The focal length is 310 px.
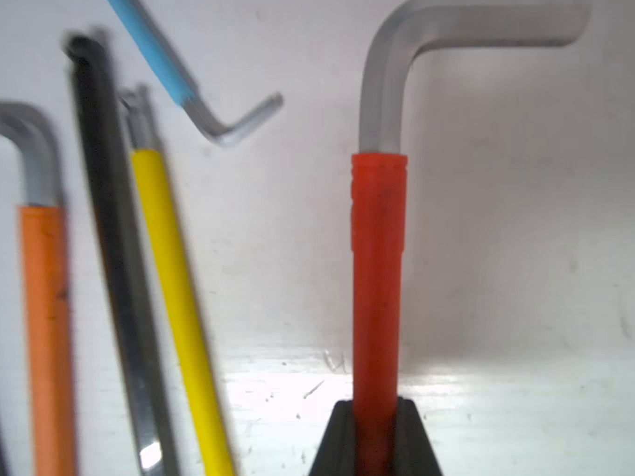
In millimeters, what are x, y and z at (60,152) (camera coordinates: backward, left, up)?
(-137, 95, 30)

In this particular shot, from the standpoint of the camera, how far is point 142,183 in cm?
12.6

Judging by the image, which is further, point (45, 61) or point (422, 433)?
point (45, 61)

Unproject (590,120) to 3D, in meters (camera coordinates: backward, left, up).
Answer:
(-0.094, -0.095, 0.038)

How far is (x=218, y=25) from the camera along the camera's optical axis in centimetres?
11.7

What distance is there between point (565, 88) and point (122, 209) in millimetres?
163

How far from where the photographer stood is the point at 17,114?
0.454 ft

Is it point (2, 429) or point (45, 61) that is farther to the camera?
point (2, 429)

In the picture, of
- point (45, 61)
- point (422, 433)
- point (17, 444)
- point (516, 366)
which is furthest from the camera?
point (17, 444)

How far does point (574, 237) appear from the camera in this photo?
3.92 inches

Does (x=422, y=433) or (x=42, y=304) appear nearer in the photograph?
(x=422, y=433)

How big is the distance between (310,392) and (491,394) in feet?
0.233

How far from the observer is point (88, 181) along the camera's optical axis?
12.9 cm

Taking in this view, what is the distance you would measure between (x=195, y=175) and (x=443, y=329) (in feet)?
0.353

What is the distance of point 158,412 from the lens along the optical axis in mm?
136

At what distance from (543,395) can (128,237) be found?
167mm

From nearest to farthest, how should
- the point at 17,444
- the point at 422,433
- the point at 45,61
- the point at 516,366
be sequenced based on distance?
the point at 422,433 → the point at 516,366 → the point at 45,61 → the point at 17,444

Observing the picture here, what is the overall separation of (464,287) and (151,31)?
14.2 centimetres

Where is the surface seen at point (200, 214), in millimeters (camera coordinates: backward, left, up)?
(-128, 42, 8)

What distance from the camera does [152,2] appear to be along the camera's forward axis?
12.2 centimetres

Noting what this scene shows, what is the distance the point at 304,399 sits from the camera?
128mm

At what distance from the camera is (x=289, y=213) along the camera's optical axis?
12.0 cm

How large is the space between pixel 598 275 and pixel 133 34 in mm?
185
